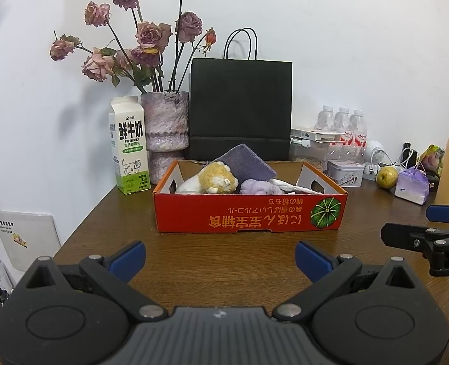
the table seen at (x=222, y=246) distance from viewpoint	352mm
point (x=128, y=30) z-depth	556mm
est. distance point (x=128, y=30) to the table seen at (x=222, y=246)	657mm
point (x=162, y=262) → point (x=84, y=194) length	566mm
